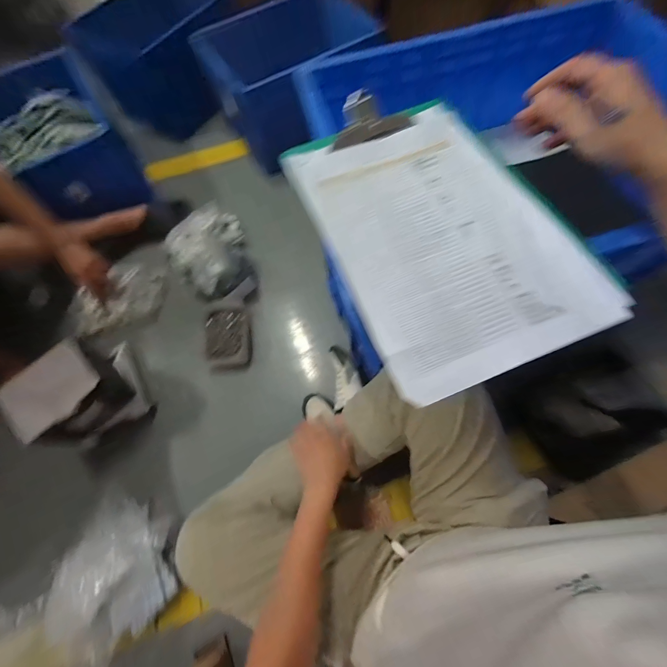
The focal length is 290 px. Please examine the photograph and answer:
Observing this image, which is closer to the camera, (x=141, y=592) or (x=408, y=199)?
(x=408, y=199)

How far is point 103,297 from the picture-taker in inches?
34.68

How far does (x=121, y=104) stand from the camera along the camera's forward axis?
1.08 metres

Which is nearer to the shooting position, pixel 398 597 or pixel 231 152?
pixel 398 597

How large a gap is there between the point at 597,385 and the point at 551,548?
0.62 meters

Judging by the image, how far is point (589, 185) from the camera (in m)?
0.29

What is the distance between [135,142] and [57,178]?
48.5cm

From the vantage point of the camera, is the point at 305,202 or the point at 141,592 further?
the point at 141,592

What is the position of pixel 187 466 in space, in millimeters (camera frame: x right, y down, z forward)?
(-412, 375, 813)

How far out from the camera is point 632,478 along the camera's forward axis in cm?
53.3

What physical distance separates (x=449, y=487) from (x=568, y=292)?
1.019 ft

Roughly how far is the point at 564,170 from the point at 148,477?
1.02 meters

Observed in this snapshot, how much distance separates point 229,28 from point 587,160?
1126 millimetres

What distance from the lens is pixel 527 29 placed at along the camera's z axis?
0.49m

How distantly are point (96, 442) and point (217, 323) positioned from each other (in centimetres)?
41.4

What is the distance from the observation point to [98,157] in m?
0.87

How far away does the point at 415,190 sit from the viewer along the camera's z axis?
32.1 cm

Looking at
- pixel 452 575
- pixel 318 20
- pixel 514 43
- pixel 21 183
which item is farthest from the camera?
pixel 318 20

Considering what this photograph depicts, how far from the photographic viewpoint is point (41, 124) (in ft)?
3.32

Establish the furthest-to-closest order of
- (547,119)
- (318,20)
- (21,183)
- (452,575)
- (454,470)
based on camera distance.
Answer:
(318,20)
(21,183)
(454,470)
(452,575)
(547,119)

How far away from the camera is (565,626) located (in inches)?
8.76

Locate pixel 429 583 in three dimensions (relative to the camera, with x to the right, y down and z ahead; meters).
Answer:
(0.120, 0.314, 0.361)

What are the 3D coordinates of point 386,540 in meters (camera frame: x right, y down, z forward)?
(0.084, 0.331, 0.459)
